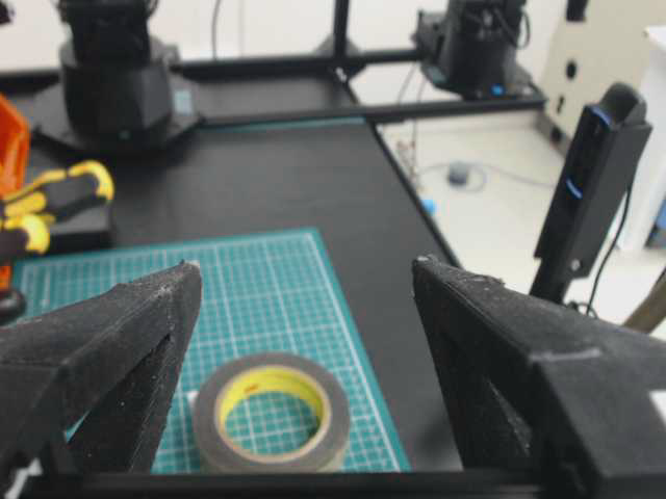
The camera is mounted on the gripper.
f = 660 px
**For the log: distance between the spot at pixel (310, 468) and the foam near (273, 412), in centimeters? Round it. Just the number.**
7

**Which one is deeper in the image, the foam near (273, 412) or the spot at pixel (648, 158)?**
spot at pixel (648, 158)

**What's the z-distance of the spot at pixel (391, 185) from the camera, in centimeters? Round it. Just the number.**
77

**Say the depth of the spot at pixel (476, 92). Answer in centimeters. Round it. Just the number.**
92

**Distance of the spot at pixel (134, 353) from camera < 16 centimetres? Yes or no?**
Yes.

